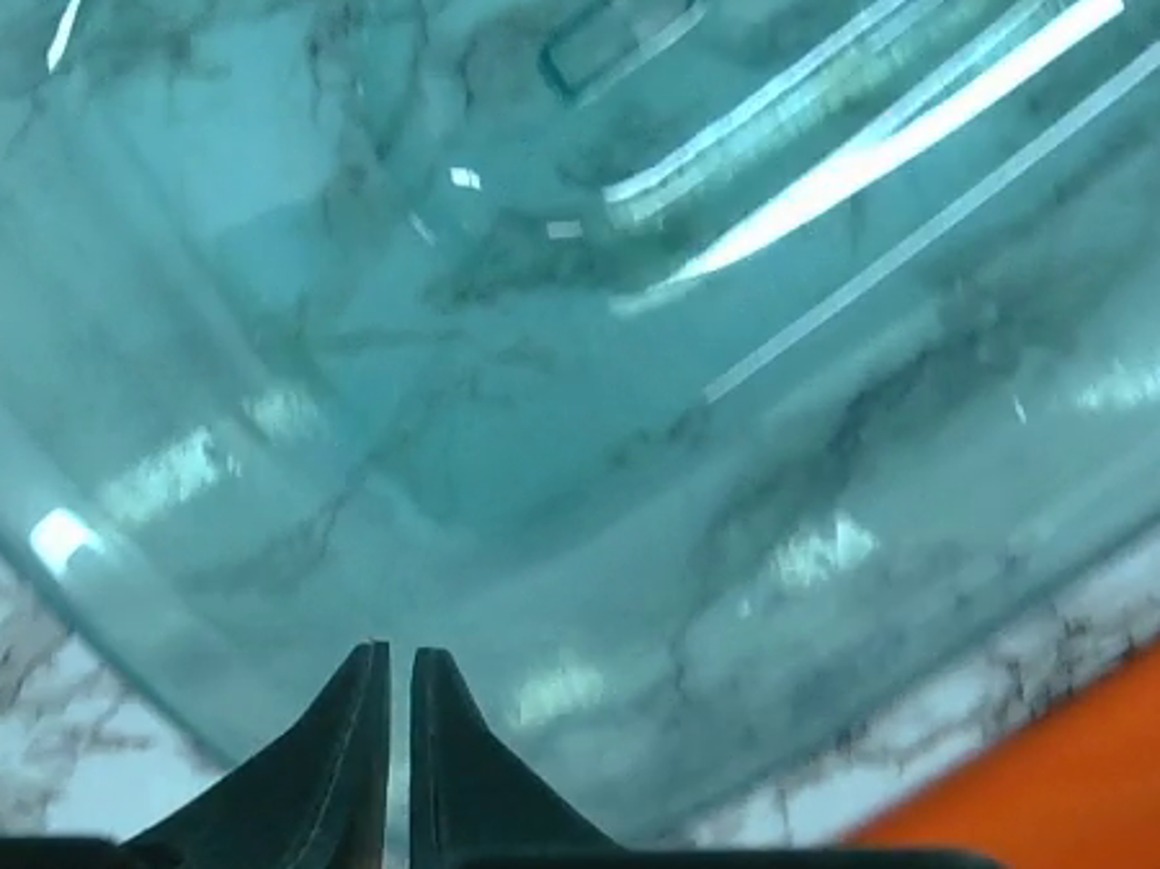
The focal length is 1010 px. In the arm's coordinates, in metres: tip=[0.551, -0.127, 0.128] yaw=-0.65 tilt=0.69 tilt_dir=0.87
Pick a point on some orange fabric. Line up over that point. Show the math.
Orange fabric: at (1122, 810)
Spot straight below the gripper: (404, 544)
Error right in the image ≈ 0.187 m
Error up in the image ≈ -0.074 m
Image right, in the arm's axes = (cos(yaw), sin(yaw)) = (cos(-0.65), sin(-0.65)) = (0.796, -0.605)
Image up, in the arm's axes = (-sin(yaw), cos(yaw)) = (0.605, 0.796)
Move = error right × image right + error up × image up = 0.187 × (0.796, -0.605) + (-0.074) × (0.605, 0.796) = (0.104, -0.172) m
Goal = tip + move = (0.551, -0.127) + (0.104, -0.172) = (0.655, -0.299) m
Distance to move = √(0.104² + (-0.172)²) = 0.201 m
Lined up before the move (within 0.02 m)? 0.201 ≥ 0.02, so no
